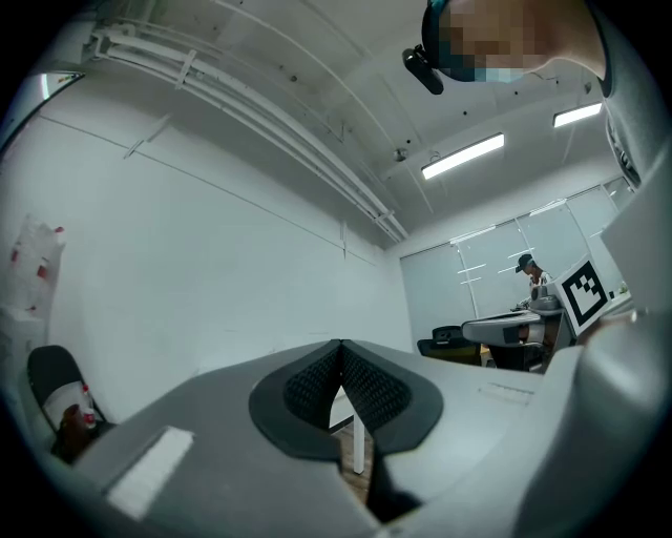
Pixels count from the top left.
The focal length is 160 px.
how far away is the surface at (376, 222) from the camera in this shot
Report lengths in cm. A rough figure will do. 237 cm
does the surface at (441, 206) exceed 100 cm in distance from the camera yep
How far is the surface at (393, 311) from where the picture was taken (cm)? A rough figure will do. 260 cm
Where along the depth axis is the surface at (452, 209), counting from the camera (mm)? 2372 mm
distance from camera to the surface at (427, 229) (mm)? 2606 mm
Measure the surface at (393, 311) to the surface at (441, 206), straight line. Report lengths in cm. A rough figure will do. 212 cm
